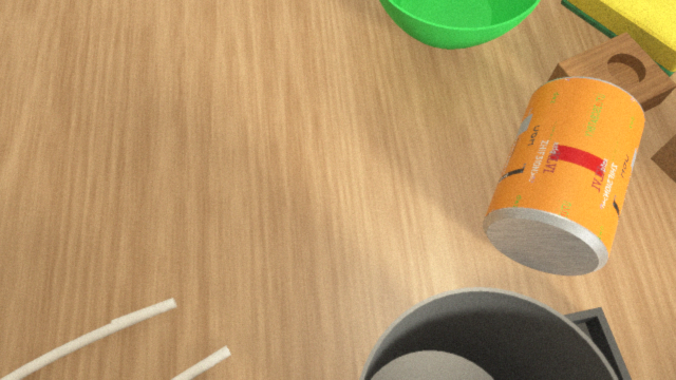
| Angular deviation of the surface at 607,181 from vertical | 62 deg |
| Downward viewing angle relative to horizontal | 64 deg |
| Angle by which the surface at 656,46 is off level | 90 deg |
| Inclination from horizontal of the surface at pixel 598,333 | 89 deg |
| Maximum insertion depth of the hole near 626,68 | 0.011 meters |
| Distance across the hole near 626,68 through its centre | 0.028 meters |
